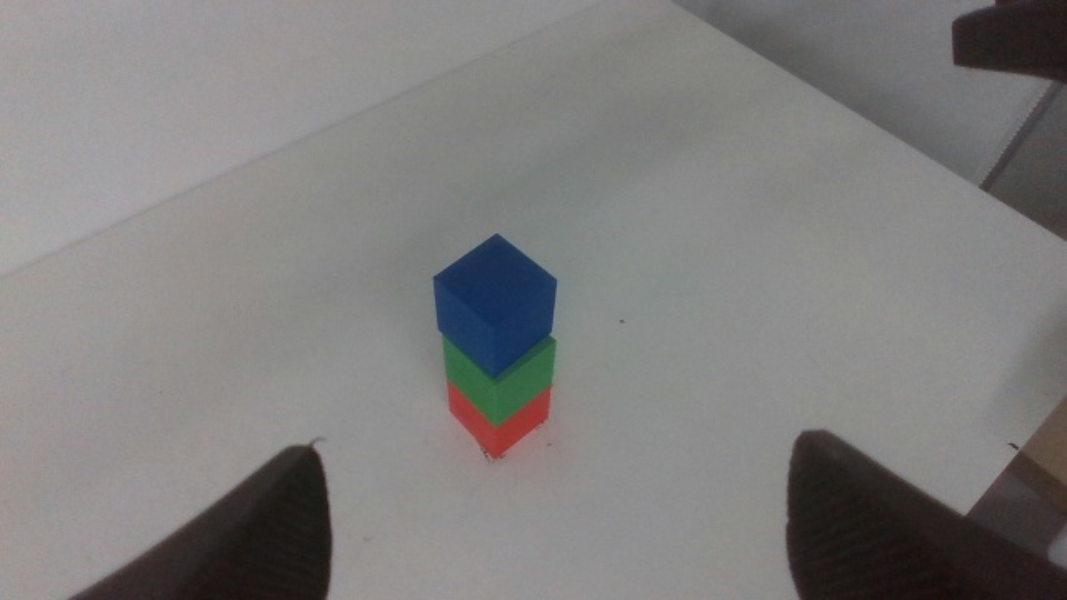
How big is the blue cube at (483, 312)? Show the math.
Physical size ≈ 6.9 cm
Opposite edges: (453, 343), (534, 262)
Size in pixels = sqrt((534 - 453)^2 + (343 - 262)^2) = 115 px
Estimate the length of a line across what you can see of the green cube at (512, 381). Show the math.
Physical size ≈ 6.4 cm
Opposite edges: (450, 381), (551, 381)
Size in pixels = 551 - 450 = 101 px
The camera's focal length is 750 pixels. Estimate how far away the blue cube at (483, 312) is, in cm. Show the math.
Depth = focal length * physical size / size in pixels = 750 * 6.9 / 115 = 45.0 cm
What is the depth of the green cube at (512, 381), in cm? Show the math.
Depth = focal length * physical size / size in pixels = 750 * 6.4 / 101 = 47.5 cm
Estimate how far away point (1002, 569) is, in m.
0.077
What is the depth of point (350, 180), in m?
0.674
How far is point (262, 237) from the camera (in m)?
0.636
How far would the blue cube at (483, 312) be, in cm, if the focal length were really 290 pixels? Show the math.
Depth = focal length * physical size / size in pixels = 290 * 6.9 / 115 = 17.4 cm
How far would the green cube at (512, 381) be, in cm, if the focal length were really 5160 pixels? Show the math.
Depth = focal length * physical size / size in pixels = 5160 * 6.4 / 101 = 327.0 cm
